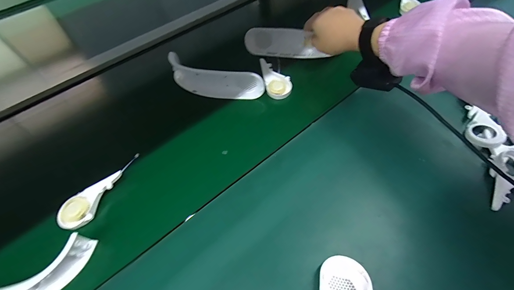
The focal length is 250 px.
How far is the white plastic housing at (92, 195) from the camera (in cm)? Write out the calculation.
Edges: (58, 209), (138, 156)
Physical span ≈ 13.7 cm
Apparent span = sqrt((138 - 58)^2 + (209 - 156)^2) = 96 px
Distance = focal length * physical span / apparent span = 250 * 13.7 / 96 = 35.7 cm
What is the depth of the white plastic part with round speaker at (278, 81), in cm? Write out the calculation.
Edges: (264, 59), (274, 99)
Physical span ≈ 7.9 cm
Apparent span = sqrt((274 - 264)^2 + (99 - 59)^2) = 41 px
Distance = focal length * physical span / apparent span = 250 * 7.9 / 41 = 48.2 cm
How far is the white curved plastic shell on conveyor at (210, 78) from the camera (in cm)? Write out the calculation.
Edges: (168, 62), (265, 86)
Physical span ≈ 18.7 cm
Apparent span = sqrt((265 - 168)^2 + (86 - 62)^2) = 100 px
Distance = focal length * physical span / apparent span = 250 * 18.7 / 100 = 46.8 cm
